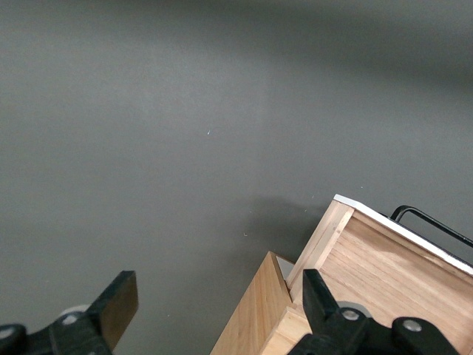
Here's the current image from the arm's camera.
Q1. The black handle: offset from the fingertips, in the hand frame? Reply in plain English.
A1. Estimate: 9.2 inches to the right, 0.1 inches up and 8.9 inches forward.

